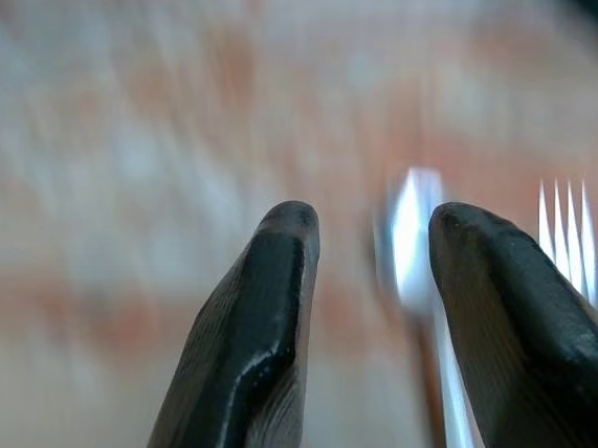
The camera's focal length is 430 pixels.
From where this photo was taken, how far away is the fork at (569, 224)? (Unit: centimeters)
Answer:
19.8 cm
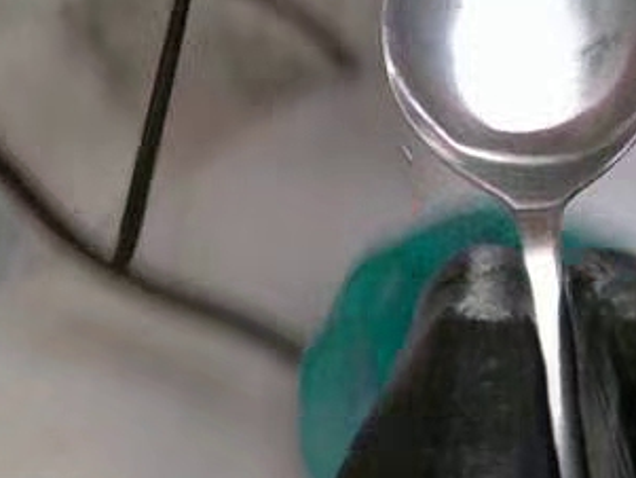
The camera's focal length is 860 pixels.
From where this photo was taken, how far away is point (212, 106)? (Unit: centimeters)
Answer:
91.9 cm
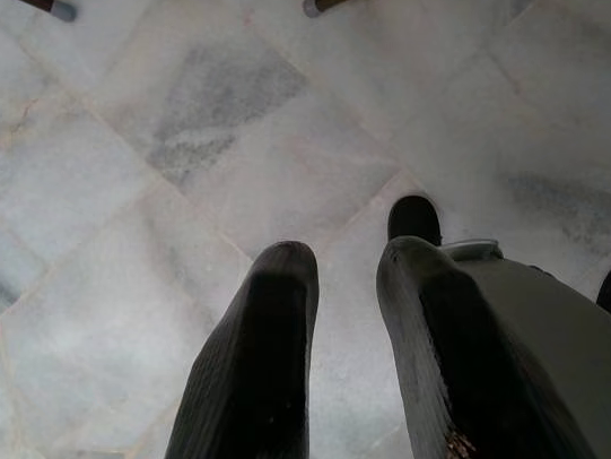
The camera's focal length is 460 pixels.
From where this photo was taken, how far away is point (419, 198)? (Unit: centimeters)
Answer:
64.3 cm
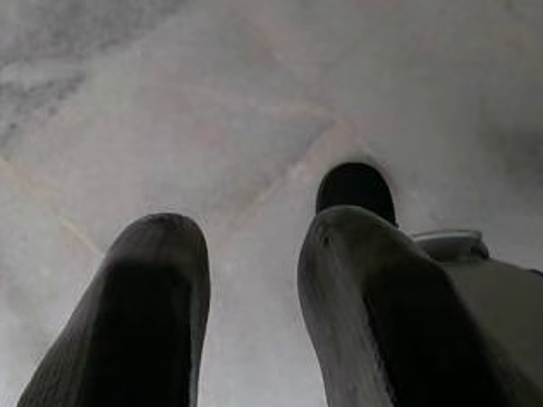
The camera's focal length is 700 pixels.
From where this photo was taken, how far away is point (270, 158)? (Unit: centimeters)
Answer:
66.7 cm
